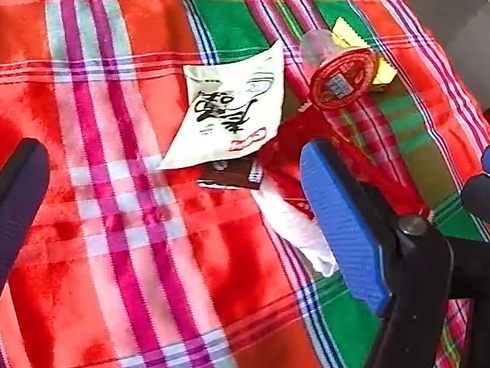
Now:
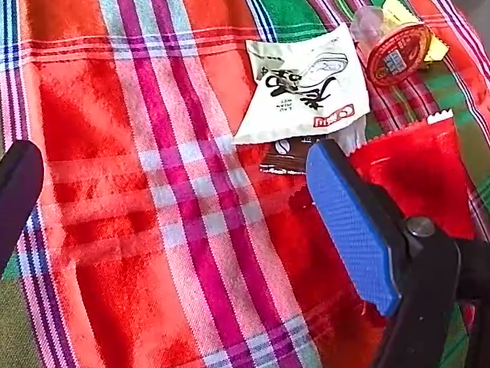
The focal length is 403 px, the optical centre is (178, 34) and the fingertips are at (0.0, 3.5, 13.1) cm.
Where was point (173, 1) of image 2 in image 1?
[117, 27]
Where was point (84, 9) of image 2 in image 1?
[31, 35]
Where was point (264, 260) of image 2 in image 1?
[185, 273]
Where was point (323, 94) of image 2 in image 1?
[245, 116]
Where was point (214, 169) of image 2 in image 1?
[140, 187]
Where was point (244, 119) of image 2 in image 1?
[173, 140]
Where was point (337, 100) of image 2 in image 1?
[254, 123]
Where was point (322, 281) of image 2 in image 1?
[246, 297]
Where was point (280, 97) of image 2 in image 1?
[204, 121]
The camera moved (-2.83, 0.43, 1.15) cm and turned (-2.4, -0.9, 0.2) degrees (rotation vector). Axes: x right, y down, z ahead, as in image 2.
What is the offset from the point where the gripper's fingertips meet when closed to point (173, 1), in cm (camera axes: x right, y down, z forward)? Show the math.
Match in image 1: (117, 27)
Lens distortion: small
Without the rotation = (117, 27) rotated by (2.4, 0.9, -0.2) degrees = (123, 10)
Shift in x = 123 − 173 = -50 px
Pixels from centre = 123 − 178 = -55 px
Depth = (focal length × move right − pixels from centre × move ahead) ÷ shift = (403 × (-2.83) − (-55) × 1.15) ÷ (-50) = (-1140.49 − (-63.25)) ÷ (-50) = -1077.24 ÷ (-50) = 21.5 cm
Right of the camera = (x − centre x) × depth ÷ focal length = (173 − 178) × 21.5 ÷ 403 = -0.3 cm
Down from the camera = (y − centre y) × depth ÷ focal length = (1 − 34) × 21.5 ÷ 403 = -1.8 cm
From the fingertips = (right, down, depth) − fingertips = (-0.3, -1.8, 21.5) − (0.0, 3.5, 13.1) = (-0.3, -5.3, 8.4) cm
Would the fingertips close on that exact spot? no
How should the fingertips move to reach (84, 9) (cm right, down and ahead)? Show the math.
Match in image 1: (31, 35)
Lens distortion: too large to triangulate
Depth by eye ≈ 19.2 cm
Right of the camera = (x − centre x) × depth ÷ focal length = (84 − 178) × 19.2 ÷ 403 = -4.5 cm
Down from the camera = (y − centre y) × depth ÷ focal length = (9 − 34) × 19.2 ÷ 403 = -1.2 cm
From the fingertips = (right, down, depth) − fingertips = (-4.5, -1.2, 19.2) − (0.0, 3.5, 13.1) = (-4.5, -4.7, 6.1) cm
Would the fingertips close on that exact spot? no
